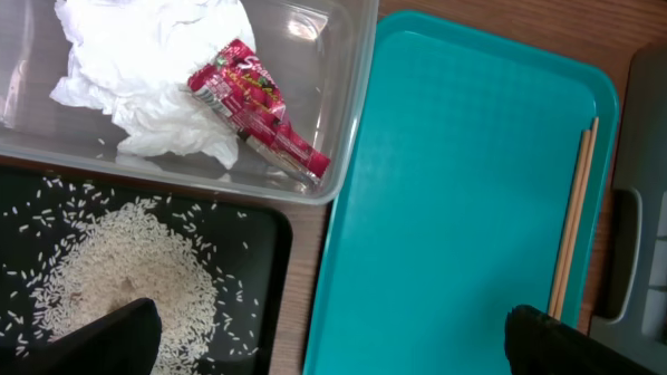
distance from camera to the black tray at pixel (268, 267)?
345 millimetres
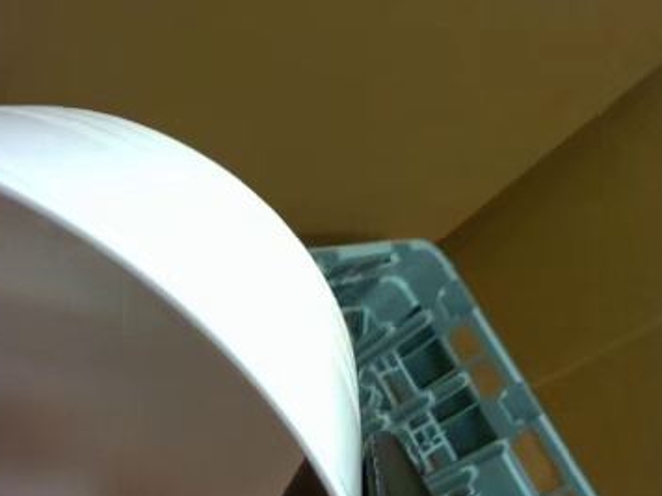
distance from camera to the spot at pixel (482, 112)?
441 millimetres
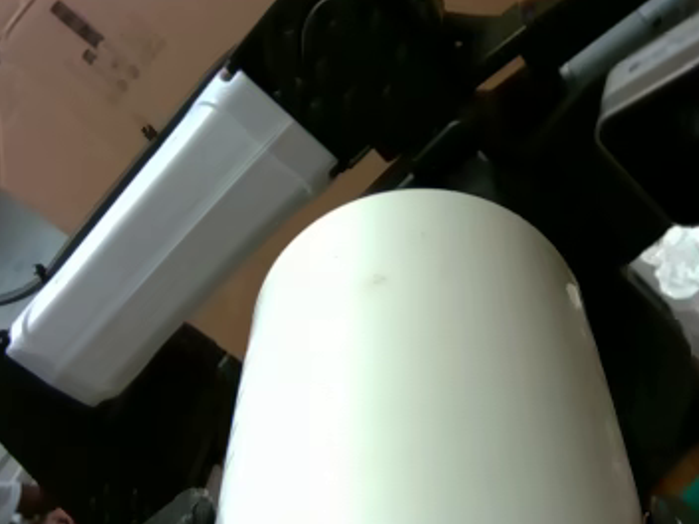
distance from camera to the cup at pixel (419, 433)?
70 millimetres
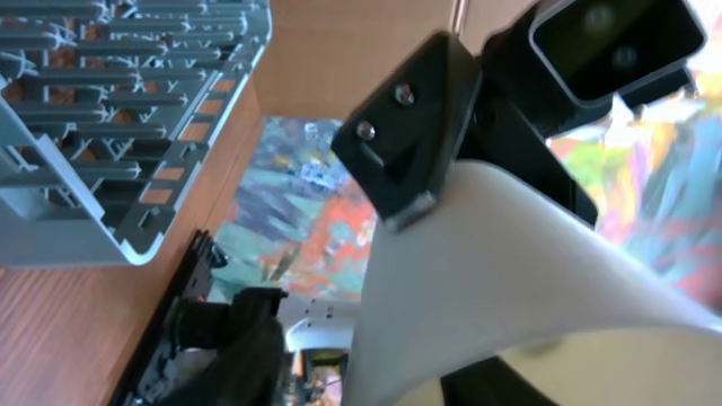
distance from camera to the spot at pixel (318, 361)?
464 millimetres
